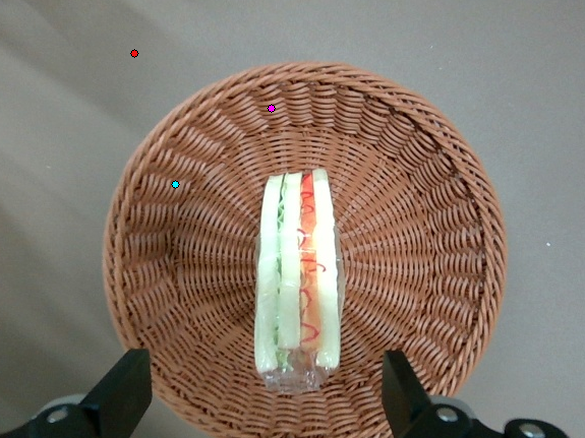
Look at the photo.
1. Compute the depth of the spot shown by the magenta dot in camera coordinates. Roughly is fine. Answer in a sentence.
Along the camera's viewing axis, the spot shown by the magenta dot is 0.30 metres out.
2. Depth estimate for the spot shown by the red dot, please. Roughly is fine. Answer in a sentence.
From the viewpoint of this photo, the spot shown by the red dot is 0.33 metres away.
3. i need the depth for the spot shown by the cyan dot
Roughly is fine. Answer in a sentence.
In this image, the depth of the spot shown by the cyan dot is roughly 0.31 metres.
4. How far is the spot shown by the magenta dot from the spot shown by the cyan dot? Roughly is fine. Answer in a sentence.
The actual distance between the spot shown by the magenta dot and the spot shown by the cyan dot is close to 0.10 metres.
